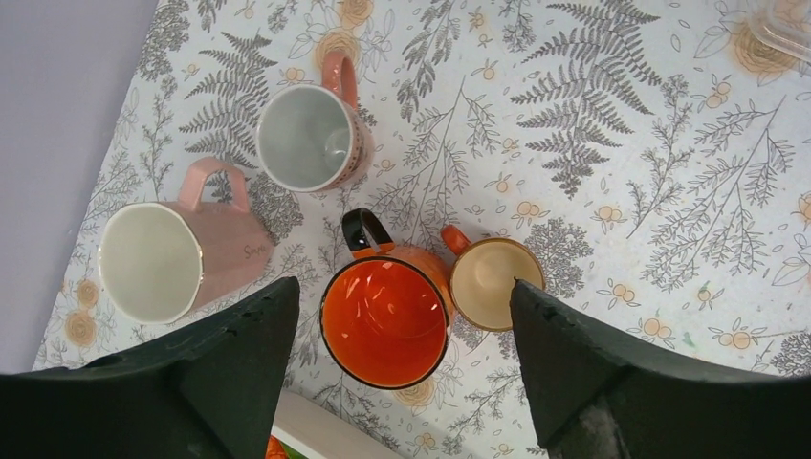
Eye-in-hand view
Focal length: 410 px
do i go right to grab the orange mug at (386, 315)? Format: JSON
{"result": false}
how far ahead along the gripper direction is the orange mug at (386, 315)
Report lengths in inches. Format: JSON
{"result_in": 3.3}
